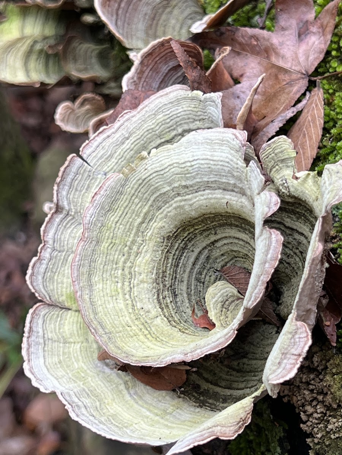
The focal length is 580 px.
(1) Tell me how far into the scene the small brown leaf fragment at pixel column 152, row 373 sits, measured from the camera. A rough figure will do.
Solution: 18 centimetres.
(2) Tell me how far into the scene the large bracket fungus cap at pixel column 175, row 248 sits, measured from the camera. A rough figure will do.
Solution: 19 centimetres.
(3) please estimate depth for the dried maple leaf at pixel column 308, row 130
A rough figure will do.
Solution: 20 centimetres.
